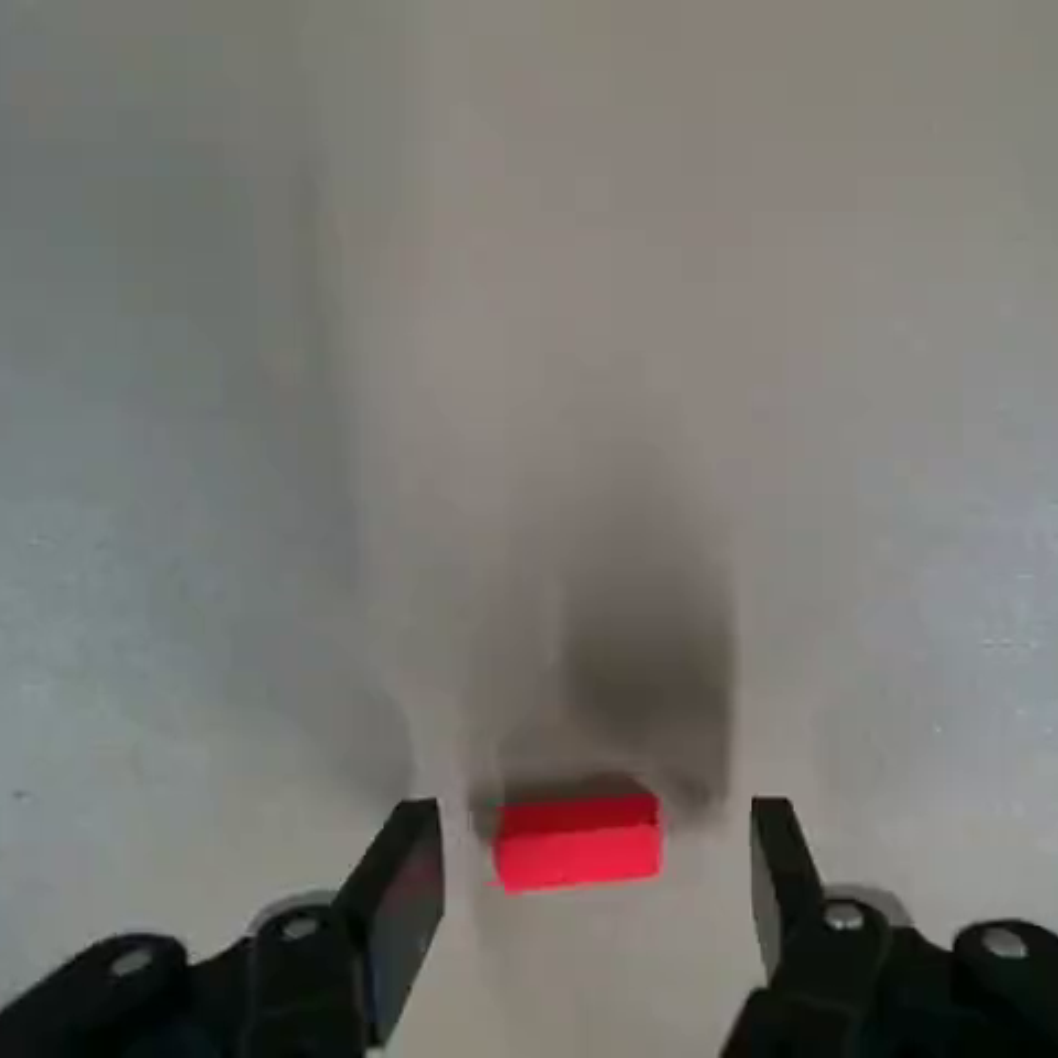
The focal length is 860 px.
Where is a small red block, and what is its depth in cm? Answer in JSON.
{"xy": [580, 840], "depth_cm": 16.0}
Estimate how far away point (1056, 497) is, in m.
0.15
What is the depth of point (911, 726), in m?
0.16
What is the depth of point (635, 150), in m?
0.14
